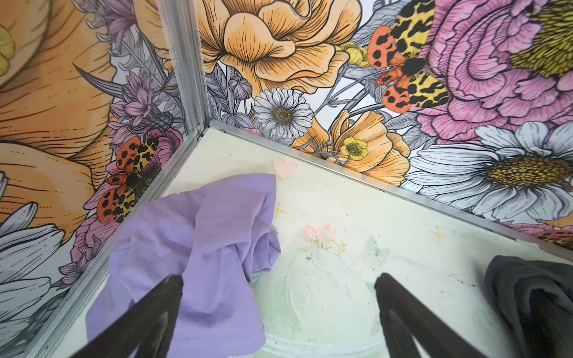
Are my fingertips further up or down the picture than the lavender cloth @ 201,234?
Down
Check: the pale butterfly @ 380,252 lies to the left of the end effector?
No
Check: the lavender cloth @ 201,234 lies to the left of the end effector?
Yes
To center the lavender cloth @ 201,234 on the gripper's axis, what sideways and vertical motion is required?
Left: 8.3 cm / down: 6.9 cm
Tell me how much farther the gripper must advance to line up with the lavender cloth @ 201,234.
11.0 cm
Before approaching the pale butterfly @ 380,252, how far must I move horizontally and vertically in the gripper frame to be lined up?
Right: 18.9 cm / down: 20.0 cm
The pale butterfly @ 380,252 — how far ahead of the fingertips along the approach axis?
20.3 cm
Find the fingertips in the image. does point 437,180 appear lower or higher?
Higher
